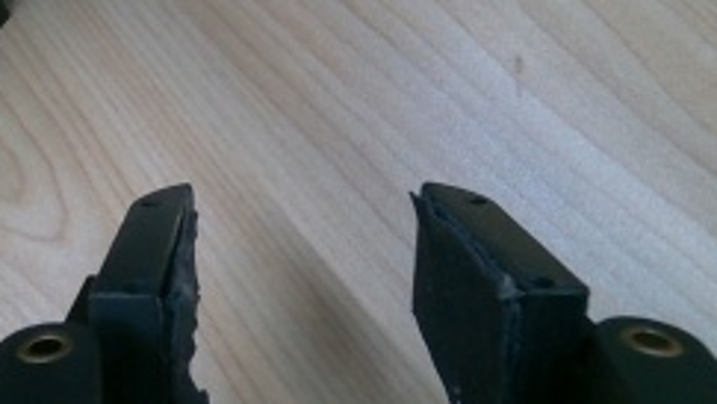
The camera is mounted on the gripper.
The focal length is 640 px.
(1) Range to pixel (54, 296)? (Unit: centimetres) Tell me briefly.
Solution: Seen from the camera, pixel (54, 296) lies at a depth of 13.1cm.
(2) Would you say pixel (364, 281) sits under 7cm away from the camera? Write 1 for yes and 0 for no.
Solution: 0
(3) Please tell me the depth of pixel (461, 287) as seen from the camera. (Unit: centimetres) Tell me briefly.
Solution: The distance from the camera to pixel (461, 287) is 8.5cm.
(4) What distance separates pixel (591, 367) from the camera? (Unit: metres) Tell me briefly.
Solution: From where the picture was taken, pixel (591, 367) is about 0.074m away.
